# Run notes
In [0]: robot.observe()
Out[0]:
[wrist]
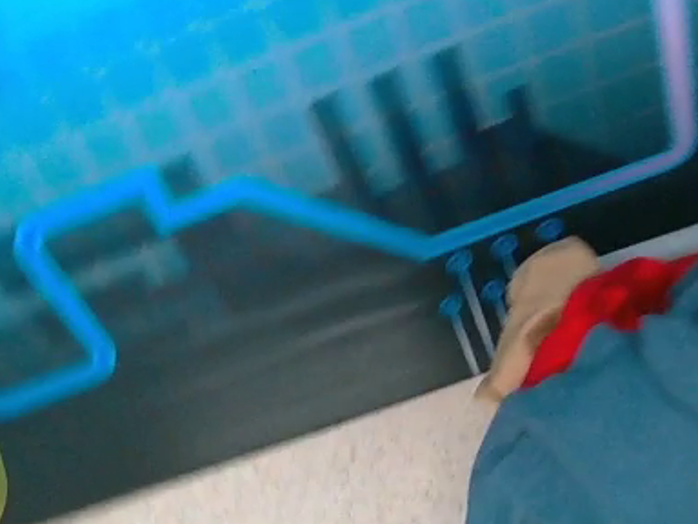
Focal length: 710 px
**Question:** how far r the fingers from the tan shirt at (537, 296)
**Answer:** 15.5 inches from the fingertips.

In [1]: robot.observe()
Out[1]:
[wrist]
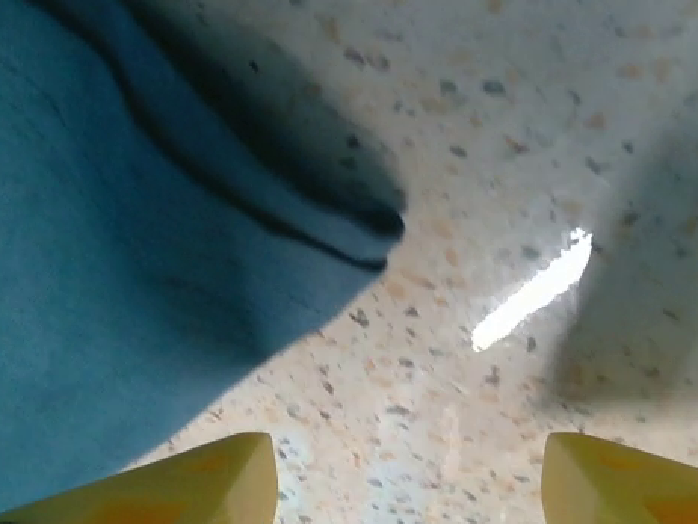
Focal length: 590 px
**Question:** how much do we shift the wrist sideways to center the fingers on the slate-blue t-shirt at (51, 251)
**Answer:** Something like 2.3 inches left.

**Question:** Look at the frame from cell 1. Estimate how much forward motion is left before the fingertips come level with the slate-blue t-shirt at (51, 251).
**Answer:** The slate-blue t-shirt at (51, 251) is 0.7 inches ahead.

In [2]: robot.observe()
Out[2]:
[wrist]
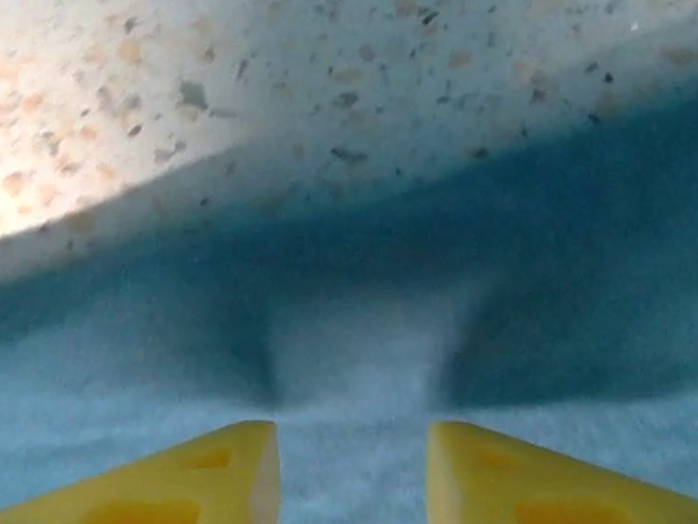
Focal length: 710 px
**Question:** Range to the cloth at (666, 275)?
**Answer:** Estimated at 3.6 inches.

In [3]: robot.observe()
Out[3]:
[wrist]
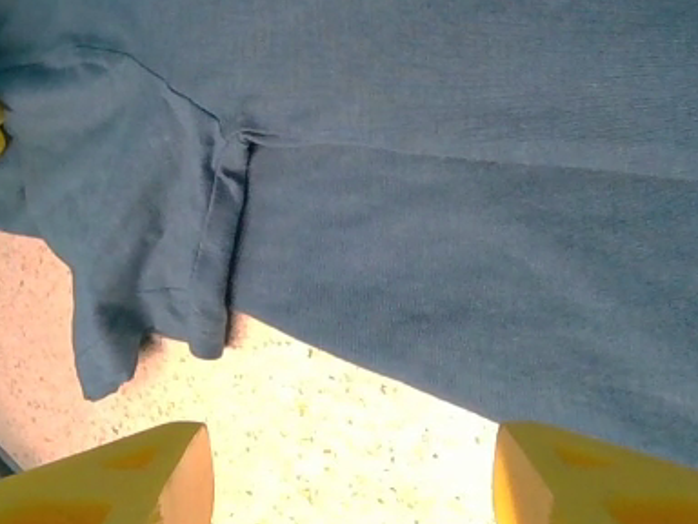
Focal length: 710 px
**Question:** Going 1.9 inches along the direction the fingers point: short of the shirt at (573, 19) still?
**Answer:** yes

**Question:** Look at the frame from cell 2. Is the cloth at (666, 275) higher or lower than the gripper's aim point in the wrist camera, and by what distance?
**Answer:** 0.9 inches up.

